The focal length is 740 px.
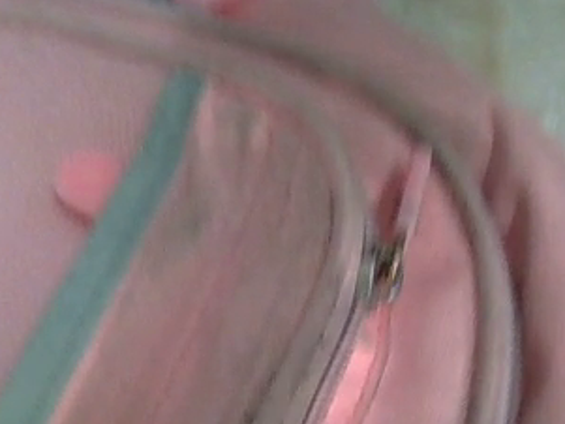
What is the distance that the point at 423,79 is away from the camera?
191 millimetres

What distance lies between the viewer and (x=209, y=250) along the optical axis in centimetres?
14.3

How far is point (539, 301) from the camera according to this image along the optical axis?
0.490ft

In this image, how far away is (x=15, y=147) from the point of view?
0.172 meters

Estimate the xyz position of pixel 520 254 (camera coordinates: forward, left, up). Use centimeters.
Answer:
(15.7, -5.1, -0.9)

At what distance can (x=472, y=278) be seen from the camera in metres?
0.152

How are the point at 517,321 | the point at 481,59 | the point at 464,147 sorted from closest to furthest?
the point at 517,321, the point at 464,147, the point at 481,59

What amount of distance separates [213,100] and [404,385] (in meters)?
0.070

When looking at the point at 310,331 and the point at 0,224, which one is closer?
the point at 310,331

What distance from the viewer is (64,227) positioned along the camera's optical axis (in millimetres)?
157

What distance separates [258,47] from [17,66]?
59 mm

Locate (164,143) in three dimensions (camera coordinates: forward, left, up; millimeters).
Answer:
(154, 24, 14)

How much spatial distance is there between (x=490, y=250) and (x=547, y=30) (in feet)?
0.428

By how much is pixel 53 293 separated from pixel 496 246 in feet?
0.303

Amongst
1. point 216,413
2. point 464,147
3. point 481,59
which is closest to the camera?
point 216,413

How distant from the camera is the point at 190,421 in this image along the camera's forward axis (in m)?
0.129

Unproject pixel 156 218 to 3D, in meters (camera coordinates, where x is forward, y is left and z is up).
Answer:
(0.147, 0.024, -0.002)

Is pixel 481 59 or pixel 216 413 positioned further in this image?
pixel 481 59

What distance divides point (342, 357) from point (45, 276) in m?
0.065

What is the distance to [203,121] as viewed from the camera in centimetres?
15.4

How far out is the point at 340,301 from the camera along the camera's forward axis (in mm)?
130

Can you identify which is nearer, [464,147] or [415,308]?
[415,308]

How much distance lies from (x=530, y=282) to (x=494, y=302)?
11 millimetres
